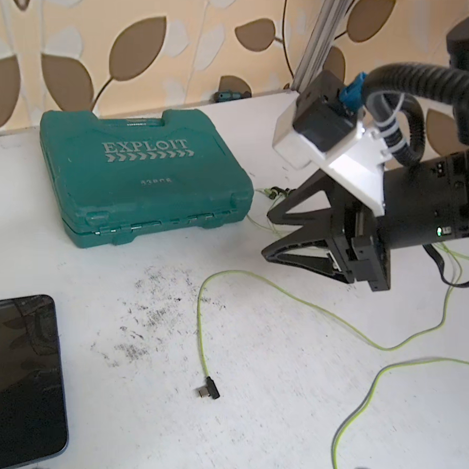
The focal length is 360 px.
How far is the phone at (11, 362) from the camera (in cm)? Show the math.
Physical size ≈ 14.3 cm
Edge pixels: (5, 300), (21, 464)
Size in the image = sqrt((21 - 5)^2 + (464 - 300)^2) = 165 px
Depth = focal length * physical size / size in the image = 360 * 14.3 / 165 = 31.2 cm
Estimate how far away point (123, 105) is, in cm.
61.3
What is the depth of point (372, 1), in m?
0.690
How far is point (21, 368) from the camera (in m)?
0.318
